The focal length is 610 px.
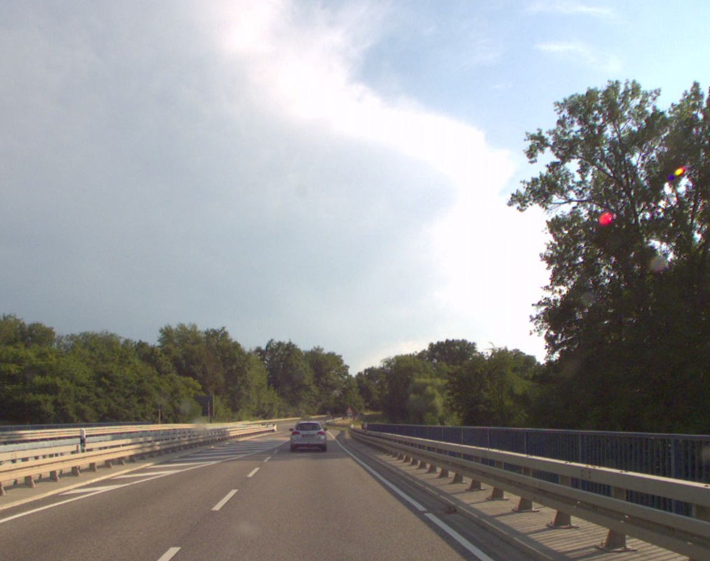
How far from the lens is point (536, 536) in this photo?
694cm

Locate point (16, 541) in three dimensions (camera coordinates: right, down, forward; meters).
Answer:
(-4.34, 3.23, 6.86)

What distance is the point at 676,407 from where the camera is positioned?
53645mm

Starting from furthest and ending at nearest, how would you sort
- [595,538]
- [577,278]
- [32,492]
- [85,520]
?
[577,278], [32,492], [85,520], [595,538]

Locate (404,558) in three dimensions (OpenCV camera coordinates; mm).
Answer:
(537, 2955, 6178)

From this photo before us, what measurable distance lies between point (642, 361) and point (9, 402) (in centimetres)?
6527

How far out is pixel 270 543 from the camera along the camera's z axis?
6923 millimetres

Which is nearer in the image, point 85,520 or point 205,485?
point 85,520

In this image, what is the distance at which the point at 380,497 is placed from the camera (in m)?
11.2

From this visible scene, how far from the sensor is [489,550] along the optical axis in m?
6.57

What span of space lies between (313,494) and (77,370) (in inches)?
2895

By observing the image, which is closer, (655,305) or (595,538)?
(595,538)

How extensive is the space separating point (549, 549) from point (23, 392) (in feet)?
255

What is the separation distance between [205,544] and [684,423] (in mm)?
49324

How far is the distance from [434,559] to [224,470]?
41.6 feet

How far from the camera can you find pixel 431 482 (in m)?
13.1

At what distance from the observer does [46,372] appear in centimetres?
7391

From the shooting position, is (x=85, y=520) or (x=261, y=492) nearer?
(x=85, y=520)

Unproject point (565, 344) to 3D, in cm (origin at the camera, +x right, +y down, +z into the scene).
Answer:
(1563, 507, 4765)

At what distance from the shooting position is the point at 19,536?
7182 millimetres

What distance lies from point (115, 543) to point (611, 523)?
18.5ft

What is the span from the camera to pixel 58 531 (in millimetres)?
7528

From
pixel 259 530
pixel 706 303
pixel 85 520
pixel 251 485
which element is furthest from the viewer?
pixel 706 303
